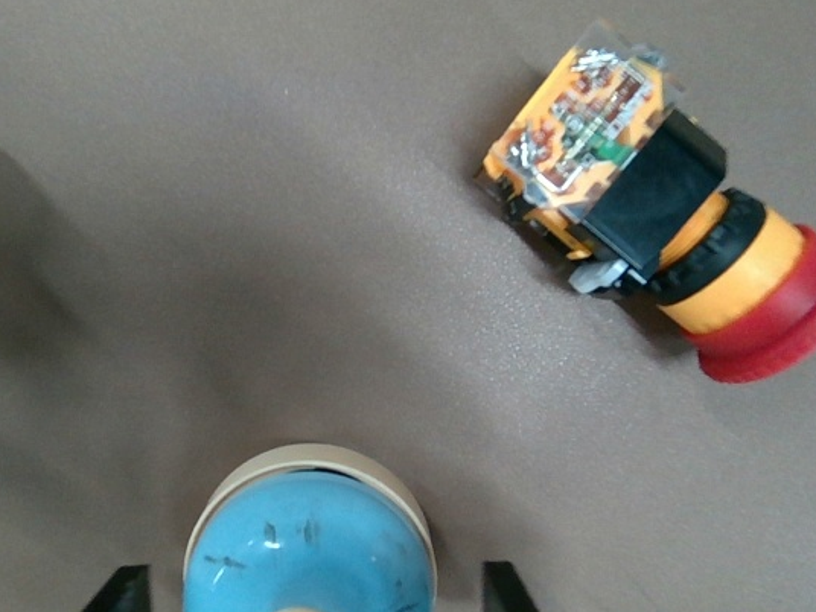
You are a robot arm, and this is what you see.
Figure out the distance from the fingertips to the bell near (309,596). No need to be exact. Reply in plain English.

Something like 4 centimeters.

